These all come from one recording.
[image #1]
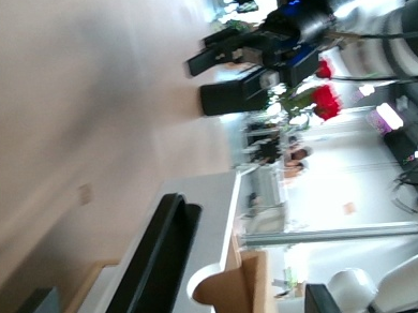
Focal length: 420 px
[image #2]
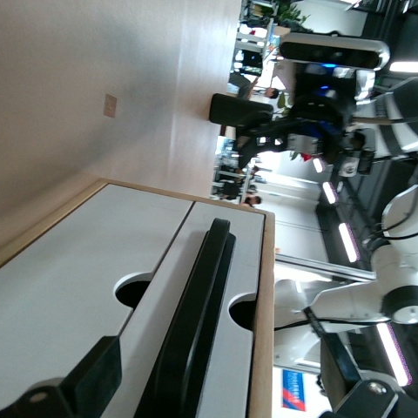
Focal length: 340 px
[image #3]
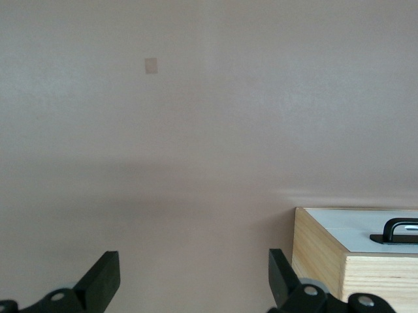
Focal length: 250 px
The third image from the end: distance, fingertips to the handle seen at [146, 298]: 8.5 centimetres
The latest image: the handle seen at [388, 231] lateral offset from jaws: Right 27.9 centimetres
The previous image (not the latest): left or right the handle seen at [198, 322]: Left
